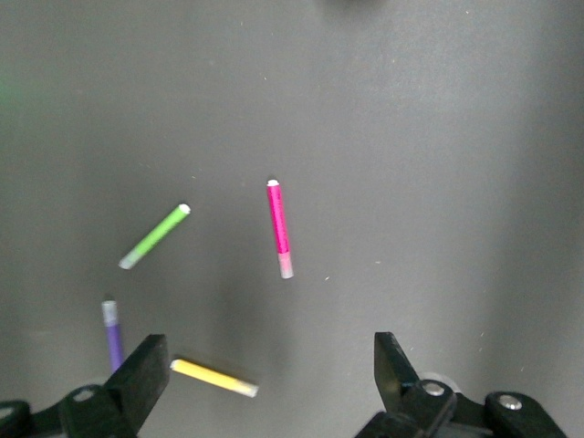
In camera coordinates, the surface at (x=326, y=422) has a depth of 52.7 centimeters.
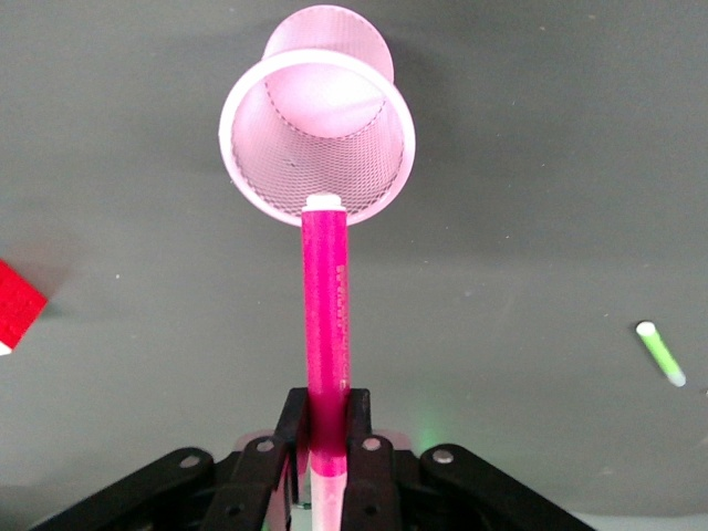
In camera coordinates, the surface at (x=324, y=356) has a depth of 14.6 centimeters.
